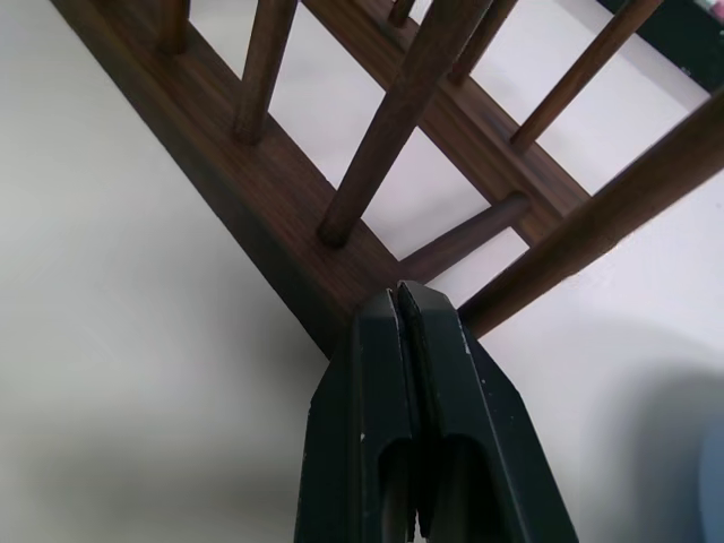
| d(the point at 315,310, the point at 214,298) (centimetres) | 2.7 |
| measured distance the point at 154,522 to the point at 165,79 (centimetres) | 12.5 |
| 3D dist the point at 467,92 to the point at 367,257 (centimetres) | 12.4 |
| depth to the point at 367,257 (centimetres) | 12.3 |
